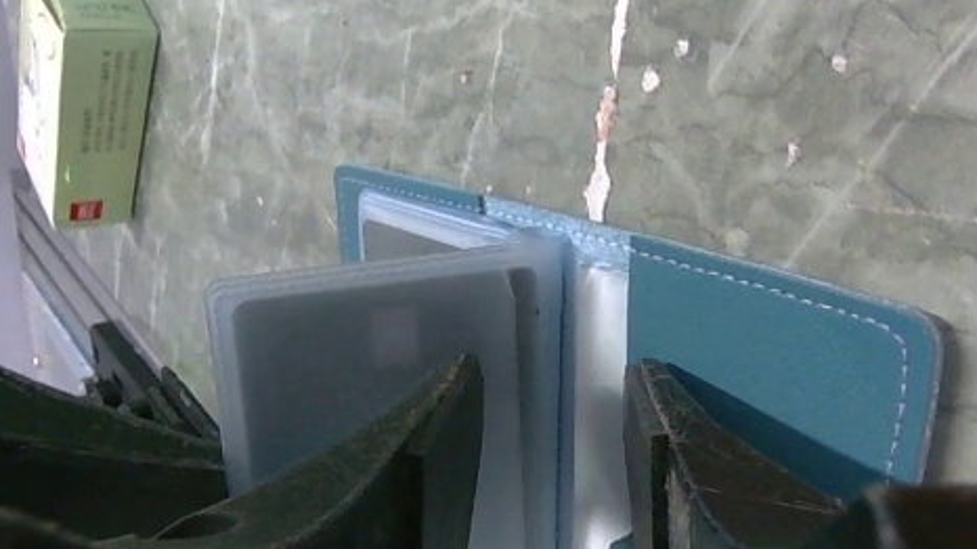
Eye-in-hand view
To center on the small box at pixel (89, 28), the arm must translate left.
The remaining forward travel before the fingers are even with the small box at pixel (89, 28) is 173mm.
